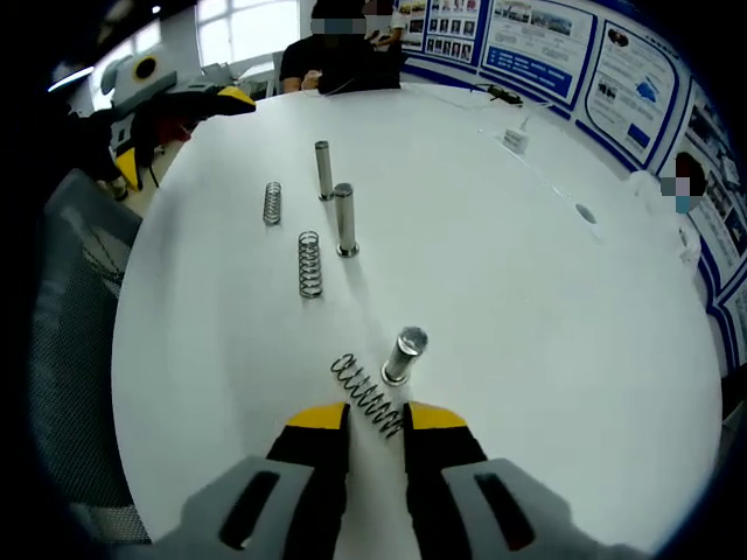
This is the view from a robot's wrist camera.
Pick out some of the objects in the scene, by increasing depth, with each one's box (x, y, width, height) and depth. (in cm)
- silver metal pin: [381, 327, 47, 59]; 8.8 cm
- metal spring: [330, 354, 73, 85]; 12.6 cm
- silver metal pin: [315, 141, 19, 60]; 17.0 cm
- silver metal pin: [334, 183, 25, 75]; 17.2 cm
- metal spring: [298, 231, 24, 68]; 17.9 cm
- metal spring: [263, 182, 18, 43]; 20.8 cm
- white power adapter: [503, 128, 26, 27]; 30.1 cm

